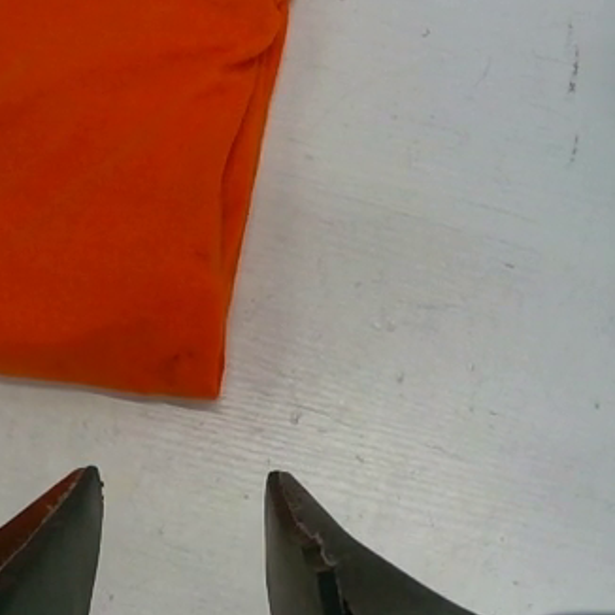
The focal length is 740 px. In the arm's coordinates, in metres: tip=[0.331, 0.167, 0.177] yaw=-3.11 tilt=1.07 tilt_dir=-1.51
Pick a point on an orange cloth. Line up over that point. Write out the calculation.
Orange cloth: at (49, 231)
Going straight down, the gripper lands at: (218, 517)
Offset right in the image ≈ -0.066 m
Offset up in the image ≈ 0.110 m
Image right, in the arm's axes = (cos(yaw), sin(yaw)) = (cos(-3.11), sin(-3.11)) = (-1.000, -0.032)
Image up, in the arm's axes = (-sin(yaw), cos(yaw)) = (0.032, -1.000)
Move = offset right × image right + offset up × image up = -0.066 × (-1.000, -0.032) + 0.110 × (0.032, -1.000) = (0.070, -0.108) m
Target = tip + move = (0.331, 0.167) + (0.070, -0.108) = (0.401, 0.059) m
Length of the move = √(0.070² + (-0.108)²) = 0.129 m
Lined up before moving (within 0.02 m)? 0.129 ≥ 0.02, so no
